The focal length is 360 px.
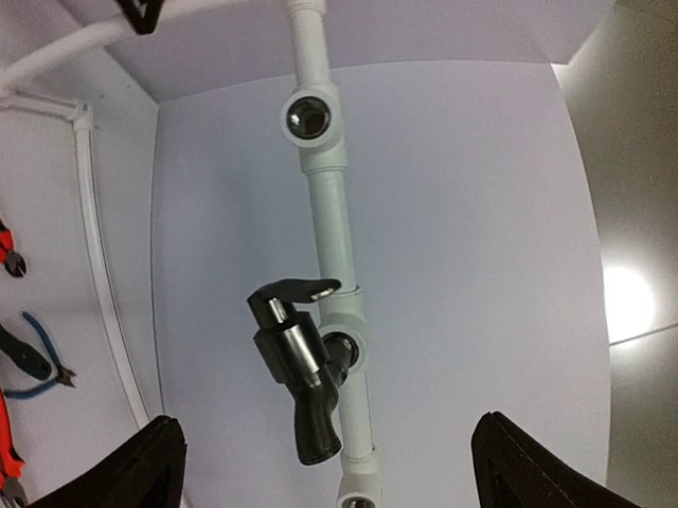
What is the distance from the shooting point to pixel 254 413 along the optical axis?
0.630 meters

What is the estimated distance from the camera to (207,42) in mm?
571

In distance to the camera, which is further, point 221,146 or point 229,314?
point 221,146

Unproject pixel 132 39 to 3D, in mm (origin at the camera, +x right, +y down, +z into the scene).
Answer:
(-360, -391, 513)

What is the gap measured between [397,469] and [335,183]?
0.587 meters

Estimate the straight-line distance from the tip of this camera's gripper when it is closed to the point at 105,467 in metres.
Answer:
0.060

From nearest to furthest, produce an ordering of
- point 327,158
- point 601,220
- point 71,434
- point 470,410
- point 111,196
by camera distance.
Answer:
point 327,158 → point 71,434 → point 111,196 → point 470,410 → point 601,220

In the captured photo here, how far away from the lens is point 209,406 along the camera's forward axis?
637 mm

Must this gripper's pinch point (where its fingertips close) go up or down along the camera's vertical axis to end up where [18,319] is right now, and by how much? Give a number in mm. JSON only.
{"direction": "down", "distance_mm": 24}

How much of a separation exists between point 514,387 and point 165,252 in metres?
0.730

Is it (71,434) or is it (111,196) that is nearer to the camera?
(71,434)

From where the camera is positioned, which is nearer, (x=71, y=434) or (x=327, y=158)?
(x=327, y=158)

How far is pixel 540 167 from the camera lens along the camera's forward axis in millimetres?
648

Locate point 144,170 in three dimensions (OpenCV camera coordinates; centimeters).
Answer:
(-37.5, -16.8, 65.3)

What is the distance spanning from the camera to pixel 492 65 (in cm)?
68.2

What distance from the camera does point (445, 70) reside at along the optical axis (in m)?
0.687

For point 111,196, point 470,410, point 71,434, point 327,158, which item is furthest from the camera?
point 470,410

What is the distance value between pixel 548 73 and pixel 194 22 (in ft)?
2.494

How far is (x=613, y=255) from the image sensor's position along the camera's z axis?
63.1 cm

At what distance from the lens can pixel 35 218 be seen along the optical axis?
0.359m

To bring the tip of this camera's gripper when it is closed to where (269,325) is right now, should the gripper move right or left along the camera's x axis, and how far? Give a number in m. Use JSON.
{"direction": "left", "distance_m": 0.027}

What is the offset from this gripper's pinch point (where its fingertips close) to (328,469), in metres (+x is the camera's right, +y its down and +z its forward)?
(-0.004, 0.353, 0.512)

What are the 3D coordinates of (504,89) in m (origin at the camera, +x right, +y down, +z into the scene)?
(0.376, -0.359, 0.673)

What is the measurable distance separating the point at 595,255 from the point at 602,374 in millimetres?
250

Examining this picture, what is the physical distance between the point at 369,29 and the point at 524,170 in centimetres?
41.2

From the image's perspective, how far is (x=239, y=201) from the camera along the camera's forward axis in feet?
2.238

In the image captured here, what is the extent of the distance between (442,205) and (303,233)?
0.862 feet
